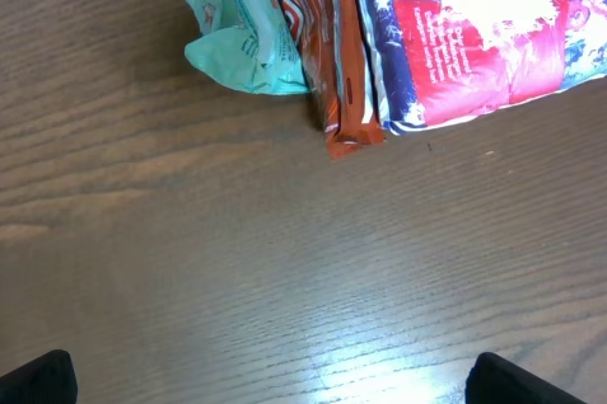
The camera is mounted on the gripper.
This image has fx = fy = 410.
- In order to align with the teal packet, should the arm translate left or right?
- Left
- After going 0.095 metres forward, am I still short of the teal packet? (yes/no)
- Yes
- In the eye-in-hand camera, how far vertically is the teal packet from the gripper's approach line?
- 0.060 metres up
